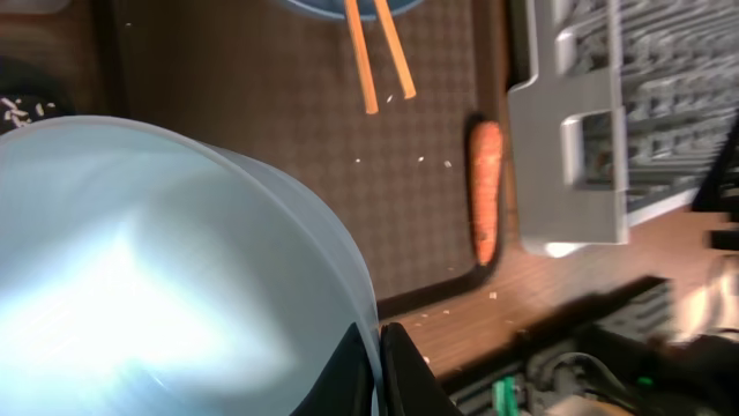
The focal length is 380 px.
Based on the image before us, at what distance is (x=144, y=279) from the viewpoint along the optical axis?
5.16 inches

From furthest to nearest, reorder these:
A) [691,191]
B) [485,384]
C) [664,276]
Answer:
1. [664,276]
2. [691,191]
3. [485,384]

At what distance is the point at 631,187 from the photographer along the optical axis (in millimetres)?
442

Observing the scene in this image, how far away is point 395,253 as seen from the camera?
31.2 centimetres

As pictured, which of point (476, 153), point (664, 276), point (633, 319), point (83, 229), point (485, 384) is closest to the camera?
point (83, 229)

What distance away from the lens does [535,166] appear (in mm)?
351

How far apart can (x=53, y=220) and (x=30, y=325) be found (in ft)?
0.110

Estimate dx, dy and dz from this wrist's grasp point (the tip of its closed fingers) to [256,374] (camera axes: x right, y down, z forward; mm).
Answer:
(-42, 28, 44)

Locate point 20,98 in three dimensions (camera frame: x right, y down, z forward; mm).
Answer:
(-181, -56, 191)

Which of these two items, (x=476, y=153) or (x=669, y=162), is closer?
(x=476, y=153)

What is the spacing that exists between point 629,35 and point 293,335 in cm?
49.3

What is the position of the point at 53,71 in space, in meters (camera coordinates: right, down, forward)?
(-0.171, -0.074, 0.199)

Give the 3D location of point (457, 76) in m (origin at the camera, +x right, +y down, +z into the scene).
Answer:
(0.075, -0.116, 0.329)

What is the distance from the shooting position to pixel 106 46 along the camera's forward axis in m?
0.209

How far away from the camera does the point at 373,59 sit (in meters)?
0.289

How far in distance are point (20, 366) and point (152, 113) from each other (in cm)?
15.5

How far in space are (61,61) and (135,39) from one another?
3.9 cm

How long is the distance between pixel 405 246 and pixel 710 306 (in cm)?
63.2

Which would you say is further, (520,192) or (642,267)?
(642,267)

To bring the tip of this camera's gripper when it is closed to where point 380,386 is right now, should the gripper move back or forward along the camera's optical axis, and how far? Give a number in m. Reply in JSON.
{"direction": "back", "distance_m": 0.021}

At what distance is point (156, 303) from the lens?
13.3 centimetres

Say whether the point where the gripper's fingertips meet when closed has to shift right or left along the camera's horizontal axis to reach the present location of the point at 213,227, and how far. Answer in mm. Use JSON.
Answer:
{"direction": "left", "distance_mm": 54}

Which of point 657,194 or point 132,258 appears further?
point 657,194

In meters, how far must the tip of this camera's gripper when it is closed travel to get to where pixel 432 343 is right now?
0.269

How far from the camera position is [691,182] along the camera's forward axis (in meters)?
0.515

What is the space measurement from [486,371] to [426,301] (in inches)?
4.19

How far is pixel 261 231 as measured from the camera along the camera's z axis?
0.428 feet
